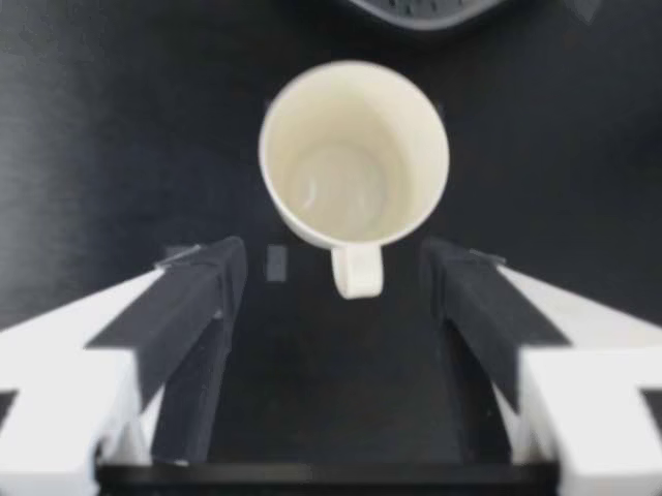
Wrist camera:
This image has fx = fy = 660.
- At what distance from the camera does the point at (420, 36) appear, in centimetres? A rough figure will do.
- 35 cm
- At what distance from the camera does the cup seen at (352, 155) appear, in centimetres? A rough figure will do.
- 36 cm
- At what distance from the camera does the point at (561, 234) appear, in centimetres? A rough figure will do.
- 37 cm
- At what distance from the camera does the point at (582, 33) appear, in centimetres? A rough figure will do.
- 38 cm
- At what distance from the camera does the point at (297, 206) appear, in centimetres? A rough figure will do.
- 36 cm
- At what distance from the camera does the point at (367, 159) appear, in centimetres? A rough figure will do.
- 36 cm
